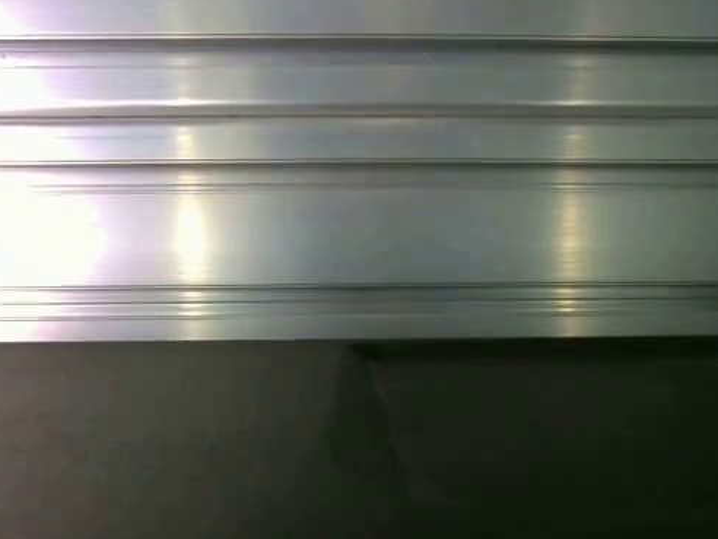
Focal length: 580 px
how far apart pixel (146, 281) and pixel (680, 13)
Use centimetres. 20cm.
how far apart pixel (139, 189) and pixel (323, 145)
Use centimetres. 6cm.
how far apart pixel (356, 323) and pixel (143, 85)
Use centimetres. 11cm.
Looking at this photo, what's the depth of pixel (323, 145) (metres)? 0.20m.
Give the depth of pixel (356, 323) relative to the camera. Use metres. 0.21m.
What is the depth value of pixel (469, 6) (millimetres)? 194mm.
